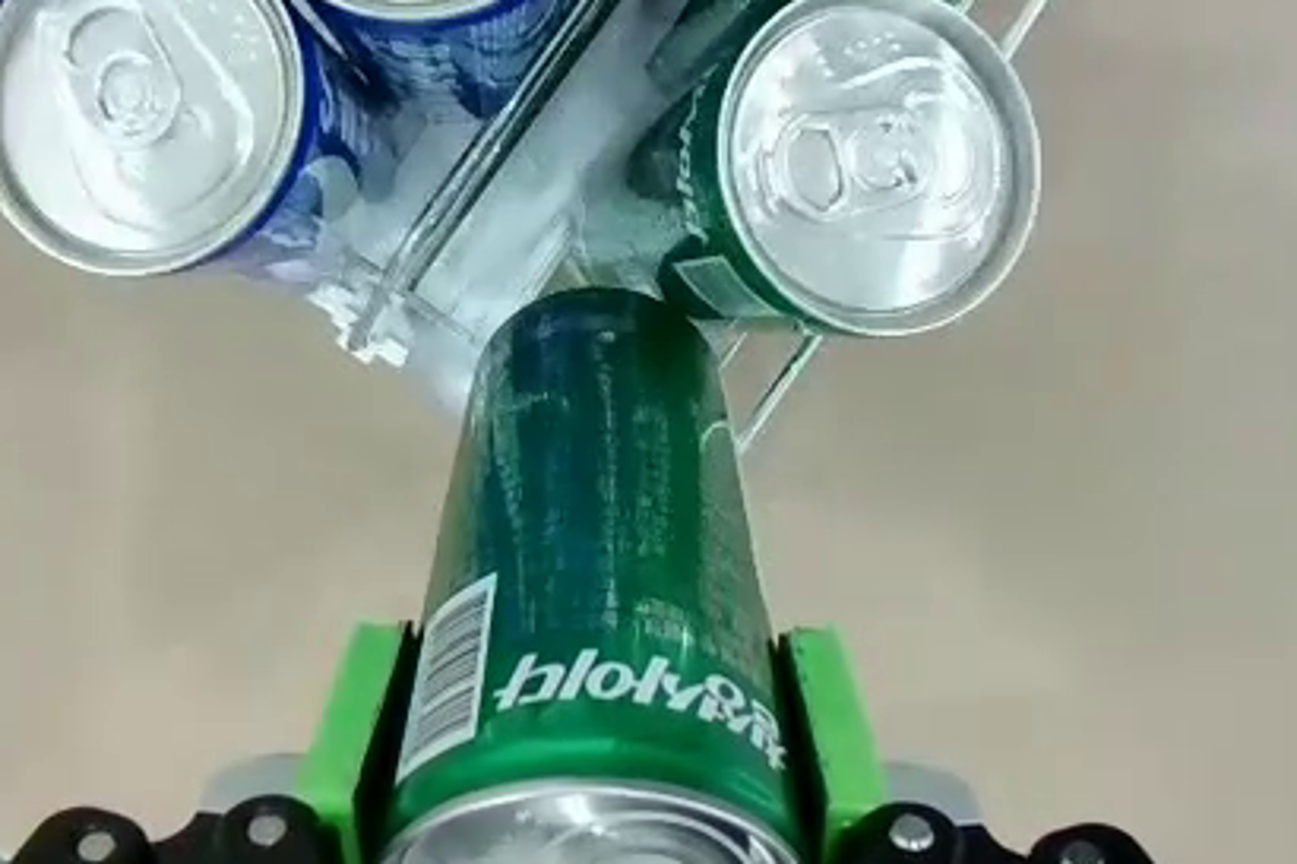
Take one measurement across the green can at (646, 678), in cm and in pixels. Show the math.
Real span ~ 4.3 cm
Edges: (423, 633), (780, 705)
Span in pixels = sqrt((780 - 423)**2 + (705 - 633)**2) = 364 px
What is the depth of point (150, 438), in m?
0.301
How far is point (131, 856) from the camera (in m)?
0.096
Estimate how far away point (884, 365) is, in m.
0.309
